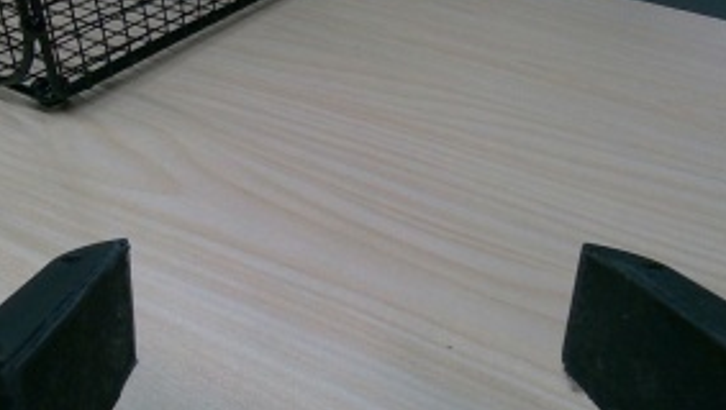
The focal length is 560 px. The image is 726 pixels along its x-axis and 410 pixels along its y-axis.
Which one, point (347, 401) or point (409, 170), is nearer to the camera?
point (347, 401)

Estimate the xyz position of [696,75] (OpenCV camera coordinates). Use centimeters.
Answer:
(18.5, -7.2, 33.9)

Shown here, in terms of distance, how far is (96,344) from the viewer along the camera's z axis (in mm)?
64

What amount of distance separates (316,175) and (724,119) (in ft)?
0.719

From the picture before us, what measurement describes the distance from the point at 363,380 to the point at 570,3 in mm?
350

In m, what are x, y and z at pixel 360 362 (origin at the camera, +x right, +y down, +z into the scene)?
(-0.001, 0.042, 0.147)

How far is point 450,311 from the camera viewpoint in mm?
168

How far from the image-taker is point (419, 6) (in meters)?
0.361

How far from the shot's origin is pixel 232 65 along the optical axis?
0.265 metres

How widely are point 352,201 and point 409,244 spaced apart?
27 mm

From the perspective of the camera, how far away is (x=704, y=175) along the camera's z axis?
0.833 ft

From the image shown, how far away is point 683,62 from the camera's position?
1.156ft

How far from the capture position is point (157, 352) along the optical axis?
137mm

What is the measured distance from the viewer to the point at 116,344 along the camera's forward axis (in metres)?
0.071

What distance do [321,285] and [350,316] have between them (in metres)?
0.014

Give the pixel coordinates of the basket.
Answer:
(44,8)

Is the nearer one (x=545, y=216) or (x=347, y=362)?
(x=347, y=362)
